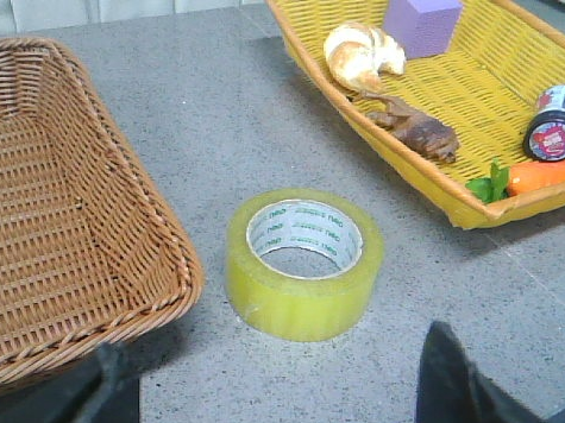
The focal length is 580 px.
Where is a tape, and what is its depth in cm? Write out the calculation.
Pixel: (295, 308)
Endpoints: (226, 264), (380, 264)
Size in pixels = 380 - 226 = 154 px
Actual size ≈ 10.4 cm
Depth = focal length × actual size / size in pixels = 580 × 10.4 / 154 = 39.2 cm
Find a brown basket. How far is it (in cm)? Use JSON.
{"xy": [51, 252], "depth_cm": 41.3}
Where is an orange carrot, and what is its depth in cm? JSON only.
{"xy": [527, 177], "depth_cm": 48.8}
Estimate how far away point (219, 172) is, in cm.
52.3
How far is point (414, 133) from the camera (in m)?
0.54
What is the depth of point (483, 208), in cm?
41.4
